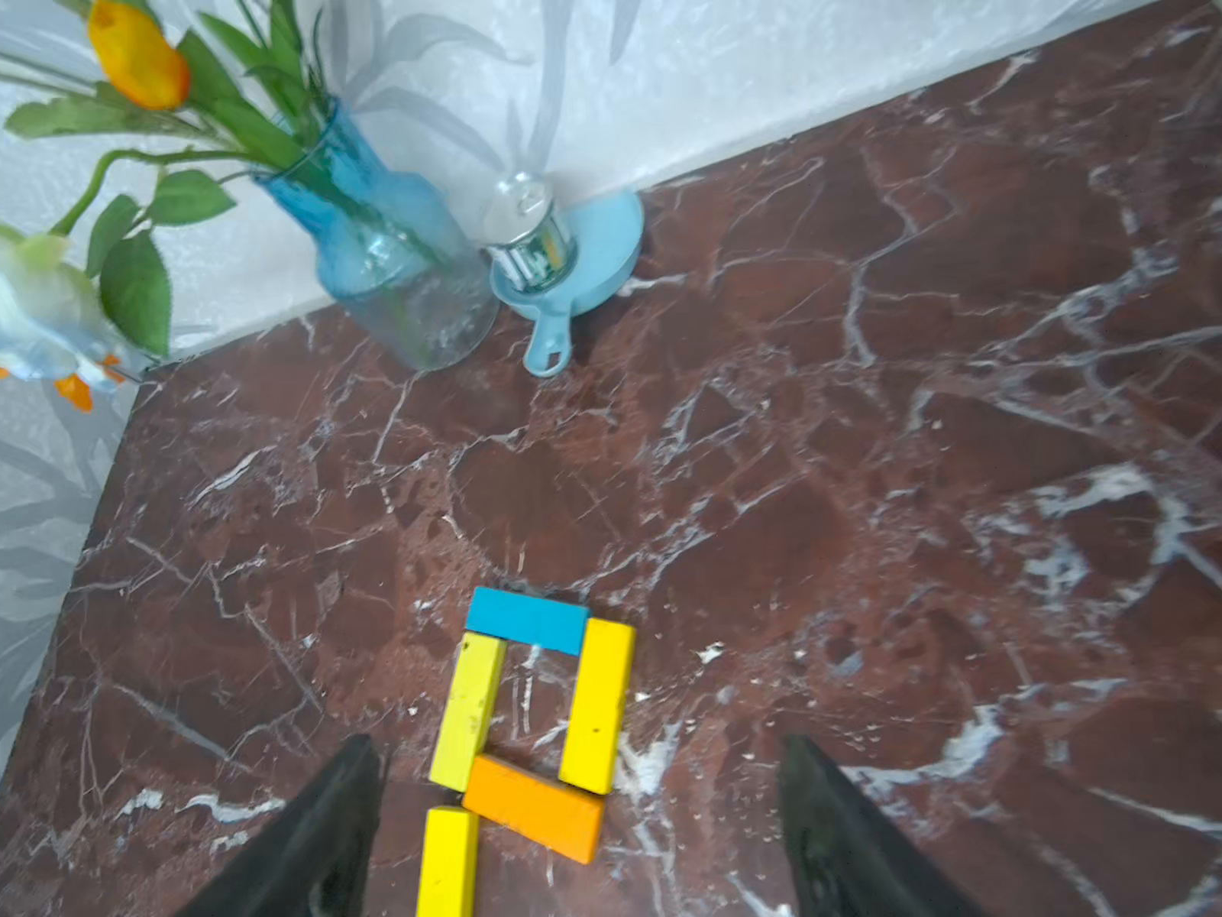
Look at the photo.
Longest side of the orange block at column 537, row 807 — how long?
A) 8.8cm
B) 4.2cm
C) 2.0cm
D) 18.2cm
A
